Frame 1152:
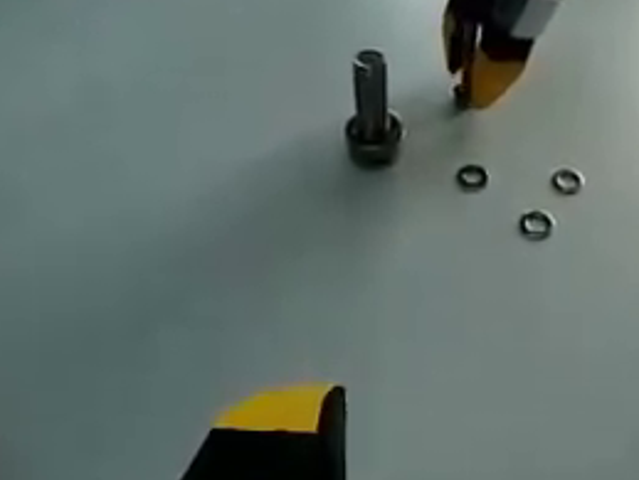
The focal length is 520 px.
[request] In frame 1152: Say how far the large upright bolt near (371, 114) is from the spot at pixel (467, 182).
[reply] About 6.8 centimetres
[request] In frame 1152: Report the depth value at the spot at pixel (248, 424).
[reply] About 10.7 centimetres
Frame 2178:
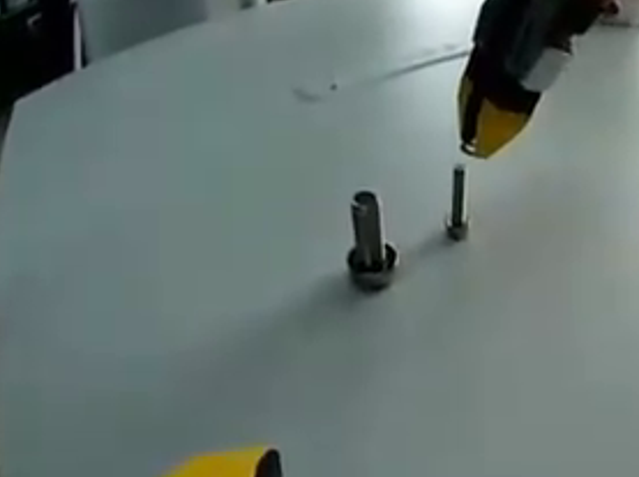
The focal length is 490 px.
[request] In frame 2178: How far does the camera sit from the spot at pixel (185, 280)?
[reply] About 37.6 centimetres
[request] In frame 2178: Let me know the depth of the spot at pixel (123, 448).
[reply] About 27.0 centimetres
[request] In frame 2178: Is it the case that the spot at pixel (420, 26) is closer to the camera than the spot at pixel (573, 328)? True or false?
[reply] False
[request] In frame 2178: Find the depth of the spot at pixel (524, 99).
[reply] About 26.4 centimetres
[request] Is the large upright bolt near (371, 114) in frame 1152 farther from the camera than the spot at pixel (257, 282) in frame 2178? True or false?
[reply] False
